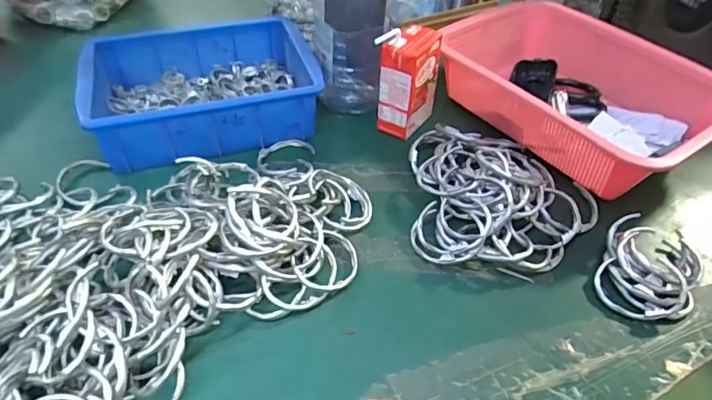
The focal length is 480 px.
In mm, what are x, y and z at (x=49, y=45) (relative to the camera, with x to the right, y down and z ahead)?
(-450, -227, 697)

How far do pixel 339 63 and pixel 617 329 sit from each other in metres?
0.384

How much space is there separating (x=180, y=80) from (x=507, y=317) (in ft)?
1.528

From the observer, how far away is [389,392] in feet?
1.132

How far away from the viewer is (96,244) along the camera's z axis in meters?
0.373

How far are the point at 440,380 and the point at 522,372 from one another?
6.4cm

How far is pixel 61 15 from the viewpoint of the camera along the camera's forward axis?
0.683 m

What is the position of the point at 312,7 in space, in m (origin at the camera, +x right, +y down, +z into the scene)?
(-0.056, -0.247, 0.610)

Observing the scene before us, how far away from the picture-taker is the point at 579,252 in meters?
0.445

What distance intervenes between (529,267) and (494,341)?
2.97 inches

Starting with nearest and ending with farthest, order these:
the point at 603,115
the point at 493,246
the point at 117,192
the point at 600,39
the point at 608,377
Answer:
the point at 608,377 < the point at 493,246 < the point at 117,192 < the point at 603,115 < the point at 600,39

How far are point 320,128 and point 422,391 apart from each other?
0.328 m

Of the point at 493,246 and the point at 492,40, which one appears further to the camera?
the point at 492,40

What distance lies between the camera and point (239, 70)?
1.963 ft

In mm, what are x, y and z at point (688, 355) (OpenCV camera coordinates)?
(262, 123, 374)

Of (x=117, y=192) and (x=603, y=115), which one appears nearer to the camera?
(x=117, y=192)

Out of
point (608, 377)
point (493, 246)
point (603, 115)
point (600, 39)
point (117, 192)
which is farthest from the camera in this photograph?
point (600, 39)

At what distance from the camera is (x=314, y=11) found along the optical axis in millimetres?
610

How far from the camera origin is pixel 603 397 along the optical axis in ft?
1.148

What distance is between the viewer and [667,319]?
39.6 cm

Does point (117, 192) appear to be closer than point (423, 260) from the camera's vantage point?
No

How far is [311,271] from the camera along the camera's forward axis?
0.408m

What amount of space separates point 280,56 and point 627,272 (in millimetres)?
471
